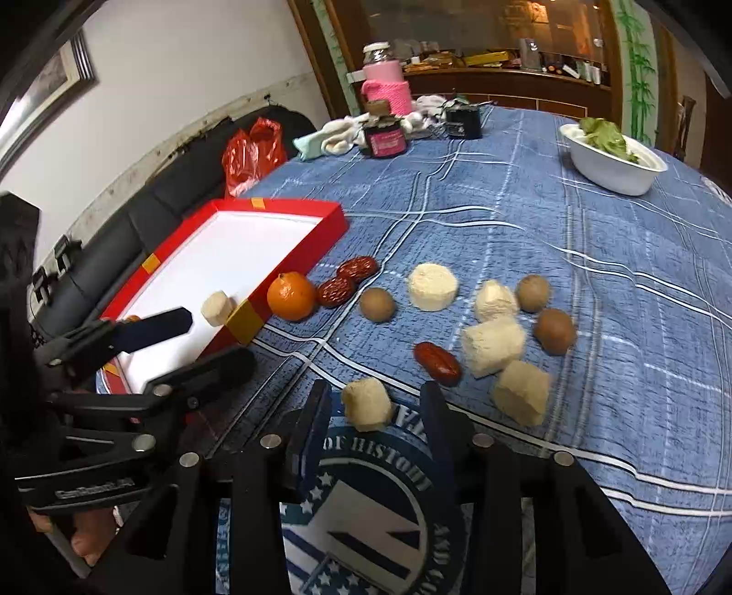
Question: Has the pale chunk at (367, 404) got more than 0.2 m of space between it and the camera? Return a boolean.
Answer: False

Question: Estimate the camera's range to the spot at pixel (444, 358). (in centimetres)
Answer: 14.1 cm.

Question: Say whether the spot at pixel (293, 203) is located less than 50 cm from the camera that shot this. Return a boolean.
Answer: True

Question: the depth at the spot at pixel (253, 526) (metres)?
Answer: 0.046 m.

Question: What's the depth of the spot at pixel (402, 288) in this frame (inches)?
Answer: 7.6 in.

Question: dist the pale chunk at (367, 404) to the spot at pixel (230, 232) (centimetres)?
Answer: 30.5 cm.

